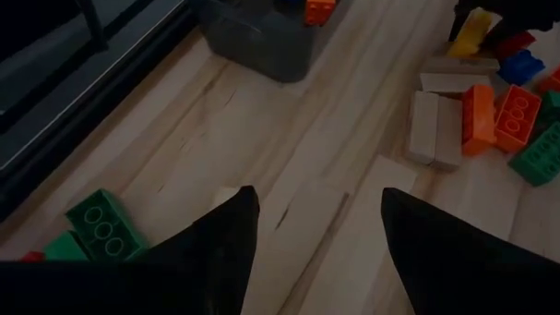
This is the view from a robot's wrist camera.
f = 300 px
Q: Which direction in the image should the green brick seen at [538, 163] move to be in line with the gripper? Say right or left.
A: left
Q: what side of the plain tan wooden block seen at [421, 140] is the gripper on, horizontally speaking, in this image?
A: left
